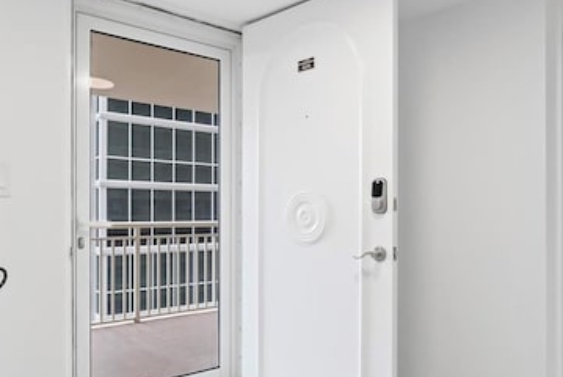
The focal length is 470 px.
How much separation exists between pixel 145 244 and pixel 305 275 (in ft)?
6.30

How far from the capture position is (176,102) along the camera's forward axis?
9.44 feet

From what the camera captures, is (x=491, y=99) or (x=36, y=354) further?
(x=491, y=99)

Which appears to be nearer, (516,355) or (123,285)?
(516,355)

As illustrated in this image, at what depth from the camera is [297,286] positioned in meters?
2.48

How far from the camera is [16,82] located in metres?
1.98

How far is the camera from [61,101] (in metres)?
2.12

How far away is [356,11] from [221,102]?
1.03m

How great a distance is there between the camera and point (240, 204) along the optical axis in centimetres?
288

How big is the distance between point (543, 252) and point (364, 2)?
143cm

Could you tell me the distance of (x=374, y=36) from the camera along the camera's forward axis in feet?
7.18

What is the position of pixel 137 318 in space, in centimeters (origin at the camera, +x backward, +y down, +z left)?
(-374, 105, 117)

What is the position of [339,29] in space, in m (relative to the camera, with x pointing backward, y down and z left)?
(-2.32, -0.77, -0.28)

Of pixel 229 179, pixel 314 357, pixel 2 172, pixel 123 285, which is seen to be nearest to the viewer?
pixel 2 172

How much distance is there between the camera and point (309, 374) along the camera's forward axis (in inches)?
93.5

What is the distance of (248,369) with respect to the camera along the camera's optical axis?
2.69 meters

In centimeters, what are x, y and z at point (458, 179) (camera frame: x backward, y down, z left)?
(-250, -4, -95)

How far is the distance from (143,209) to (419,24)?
75.6 inches

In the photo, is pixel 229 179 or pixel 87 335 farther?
pixel 229 179

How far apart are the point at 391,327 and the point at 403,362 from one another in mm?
767

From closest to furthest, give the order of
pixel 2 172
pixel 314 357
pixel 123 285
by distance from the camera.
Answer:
pixel 2 172
pixel 314 357
pixel 123 285

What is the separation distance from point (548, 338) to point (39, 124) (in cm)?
248

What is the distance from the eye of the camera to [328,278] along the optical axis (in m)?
2.33
